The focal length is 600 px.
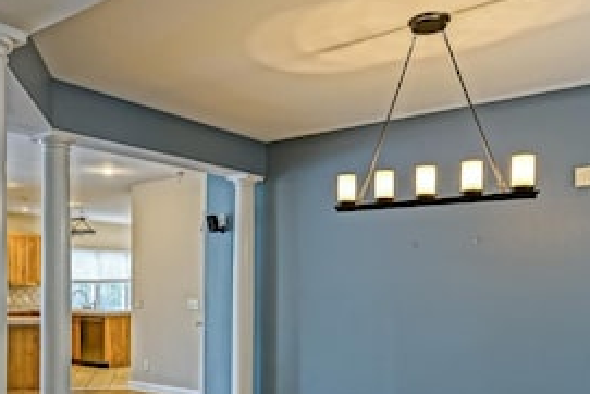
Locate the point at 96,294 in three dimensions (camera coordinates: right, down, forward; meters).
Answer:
(-4.03, 1.99, 11.64)

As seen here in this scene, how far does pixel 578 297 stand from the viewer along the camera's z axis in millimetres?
4307

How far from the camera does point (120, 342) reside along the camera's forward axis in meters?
9.41

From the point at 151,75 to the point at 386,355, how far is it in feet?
9.45

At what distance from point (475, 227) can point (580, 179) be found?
74 centimetres

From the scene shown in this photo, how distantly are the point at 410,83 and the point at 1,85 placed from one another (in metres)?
2.74

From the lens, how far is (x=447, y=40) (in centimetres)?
358

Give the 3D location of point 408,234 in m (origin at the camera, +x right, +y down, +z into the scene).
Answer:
(0.87, 0.33, 5.01)

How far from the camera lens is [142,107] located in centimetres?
445

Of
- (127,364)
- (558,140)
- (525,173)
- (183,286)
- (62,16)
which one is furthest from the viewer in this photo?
(127,364)

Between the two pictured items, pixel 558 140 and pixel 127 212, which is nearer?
pixel 558 140

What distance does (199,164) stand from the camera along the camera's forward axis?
5064 mm

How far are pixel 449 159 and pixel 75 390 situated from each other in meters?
5.46

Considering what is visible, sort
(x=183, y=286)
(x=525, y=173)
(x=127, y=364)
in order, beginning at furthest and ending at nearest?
(x=127, y=364)
(x=183, y=286)
(x=525, y=173)

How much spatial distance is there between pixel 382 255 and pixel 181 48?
8.22 feet

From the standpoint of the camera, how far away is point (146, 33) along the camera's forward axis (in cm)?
322

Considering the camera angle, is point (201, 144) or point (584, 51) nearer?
point (584, 51)

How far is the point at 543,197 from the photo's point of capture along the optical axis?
450 centimetres

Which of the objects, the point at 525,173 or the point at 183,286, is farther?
the point at 183,286

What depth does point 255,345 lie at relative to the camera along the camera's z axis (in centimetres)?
559

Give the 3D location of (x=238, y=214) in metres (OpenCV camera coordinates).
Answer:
(-0.55, 0.18, 5.62)

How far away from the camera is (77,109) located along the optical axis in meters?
3.93

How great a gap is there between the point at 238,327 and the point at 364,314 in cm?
116
